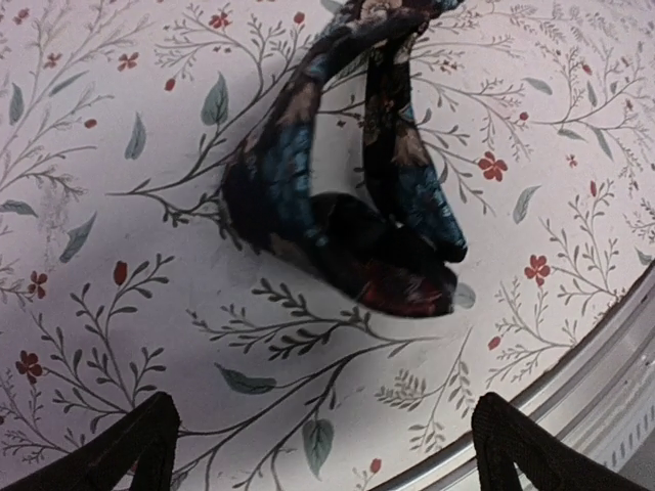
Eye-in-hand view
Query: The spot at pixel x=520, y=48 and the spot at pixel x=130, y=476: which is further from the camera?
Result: the spot at pixel x=520, y=48
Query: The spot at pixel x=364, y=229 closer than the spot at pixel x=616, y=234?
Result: yes
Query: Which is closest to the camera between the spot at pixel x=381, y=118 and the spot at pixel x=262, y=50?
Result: the spot at pixel x=381, y=118
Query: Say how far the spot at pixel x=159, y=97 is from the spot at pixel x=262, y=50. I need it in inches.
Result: 2.4 inches
